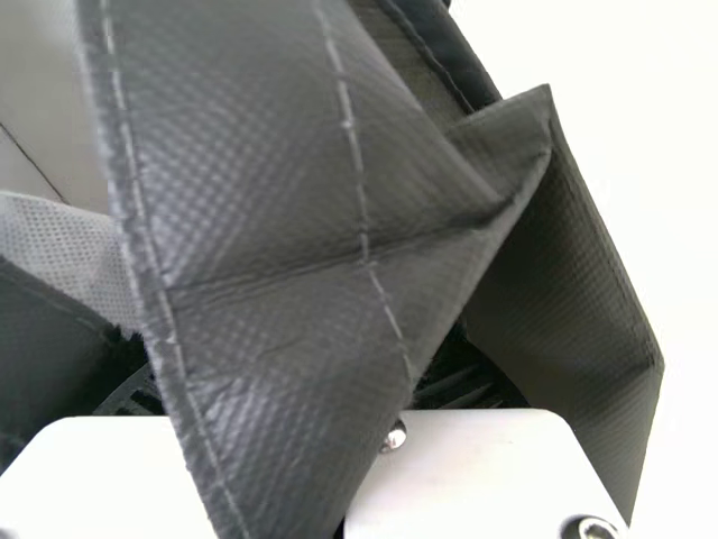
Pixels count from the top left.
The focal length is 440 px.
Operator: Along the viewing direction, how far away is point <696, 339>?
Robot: Approx. 29.5 cm.
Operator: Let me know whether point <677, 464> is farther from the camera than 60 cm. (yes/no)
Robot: No.
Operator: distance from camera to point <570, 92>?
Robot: Approx. 29.9 cm.
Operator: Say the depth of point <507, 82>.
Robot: Approx. 32.9 cm.
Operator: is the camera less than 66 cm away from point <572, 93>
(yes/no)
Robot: Yes.
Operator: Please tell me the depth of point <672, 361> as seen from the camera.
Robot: Approx. 29.3 cm.
